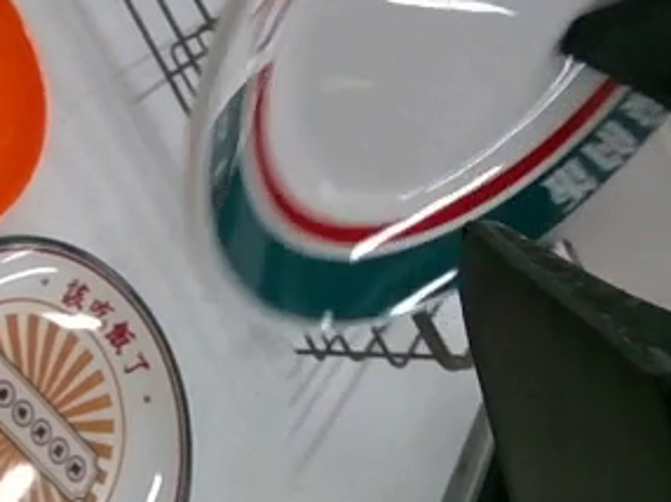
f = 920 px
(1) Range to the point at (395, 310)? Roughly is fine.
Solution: 28 cm
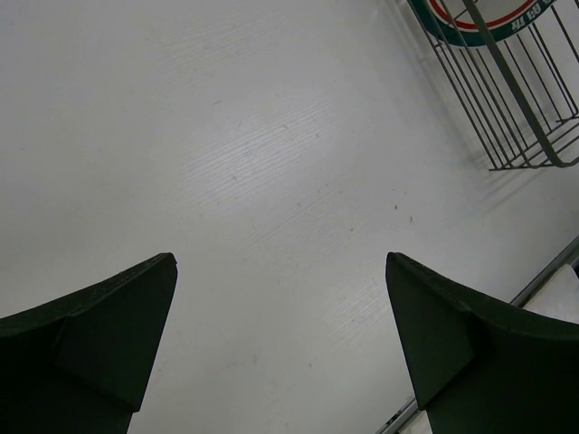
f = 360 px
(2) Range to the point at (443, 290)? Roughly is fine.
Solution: 10 cm
